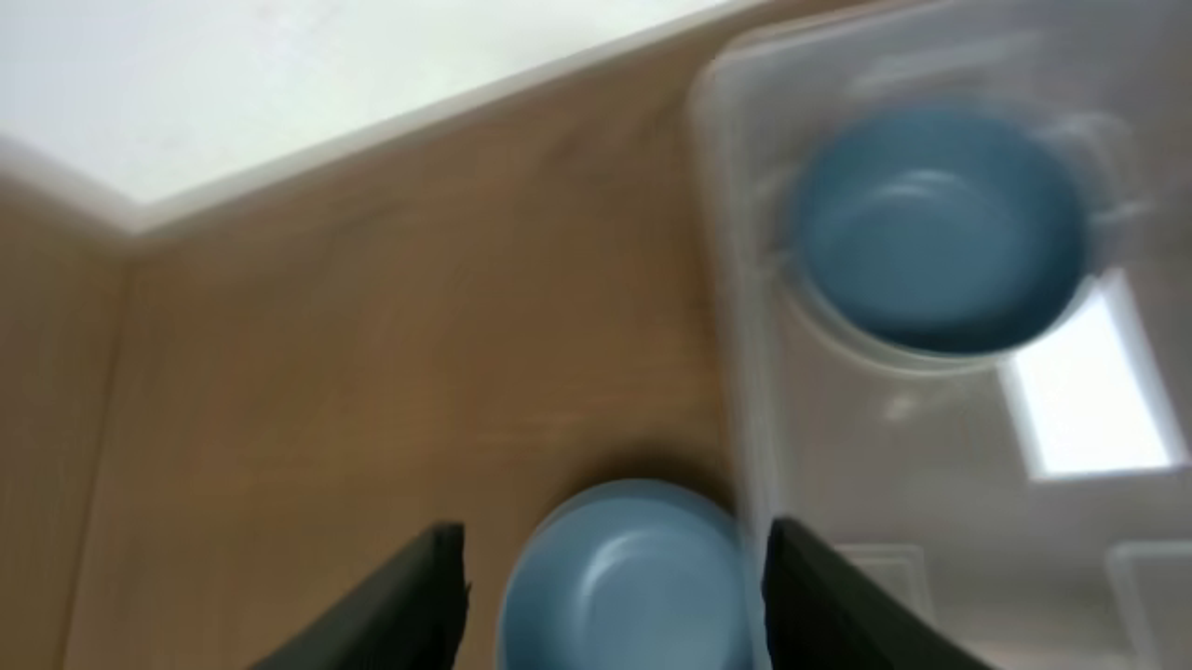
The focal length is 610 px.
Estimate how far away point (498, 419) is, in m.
0.481
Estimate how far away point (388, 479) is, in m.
0.494
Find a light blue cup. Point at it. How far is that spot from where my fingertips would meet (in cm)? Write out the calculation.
Where the fingertips would meet: pixel (593, 549), depth ≈ 9.5 cm
Light blue cup: pixel (937, 233), depth ≈ 38.1 cm
Ahead = object depth − fingertip depth = 38.1 − 9.5 = 28.6 cm
Right of the fingertips ≈ 21.6 cm
Down from the fingertips ≈ -9.9 cm
Straight-line distance = √(ahead² + right² + down²) = √(28.6² + 21.6² + (-9.9)²) = 37.2 cm
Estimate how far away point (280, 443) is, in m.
0.538
